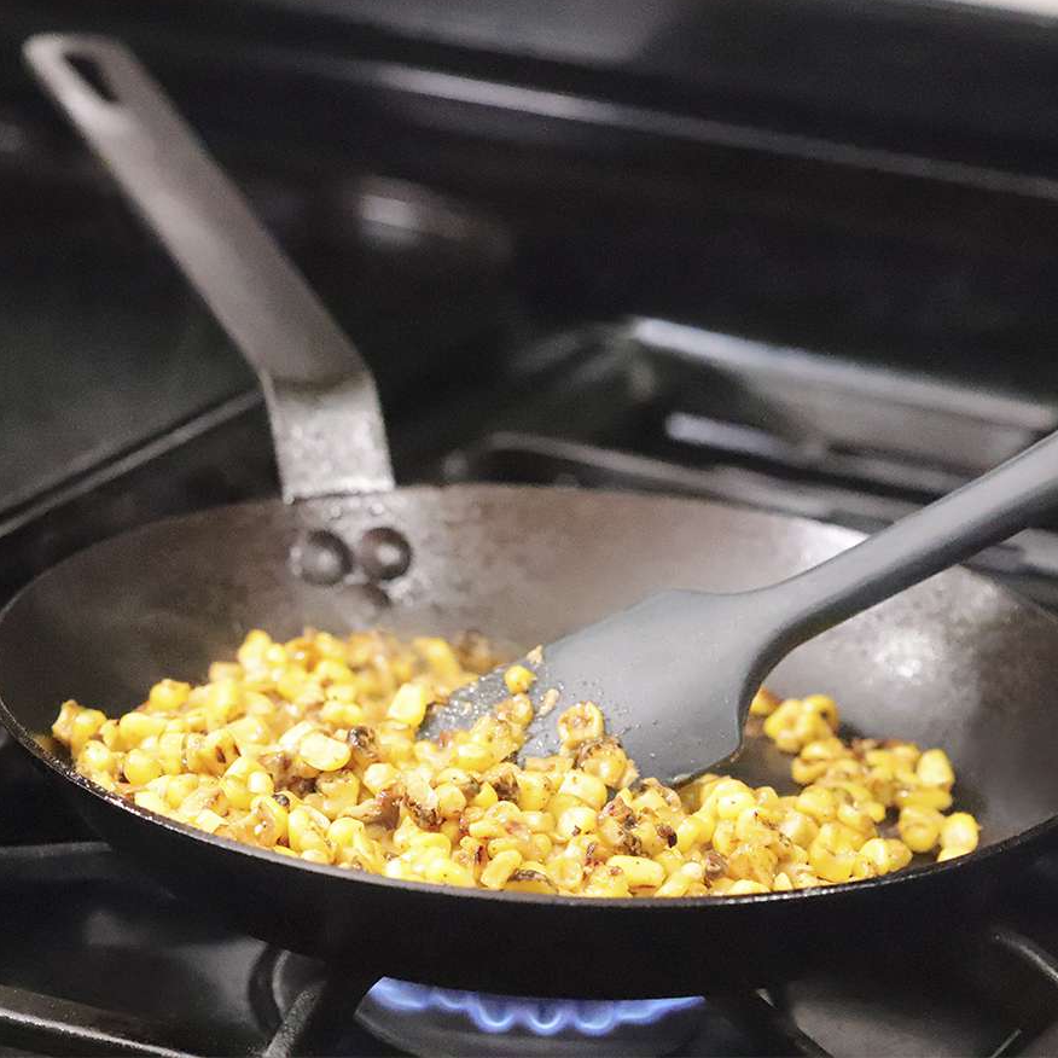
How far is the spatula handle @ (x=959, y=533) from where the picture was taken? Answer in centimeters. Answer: 67.2 cm
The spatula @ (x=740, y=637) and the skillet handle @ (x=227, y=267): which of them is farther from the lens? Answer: the skillet handle
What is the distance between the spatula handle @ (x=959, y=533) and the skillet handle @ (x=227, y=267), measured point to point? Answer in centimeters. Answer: 22.6 cm
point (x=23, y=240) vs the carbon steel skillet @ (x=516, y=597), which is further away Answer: point (x=23, y=240)
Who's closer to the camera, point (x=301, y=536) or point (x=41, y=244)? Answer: point (x=301, y=536)
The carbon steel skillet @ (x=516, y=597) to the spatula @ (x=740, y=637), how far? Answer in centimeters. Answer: 11.2 cm
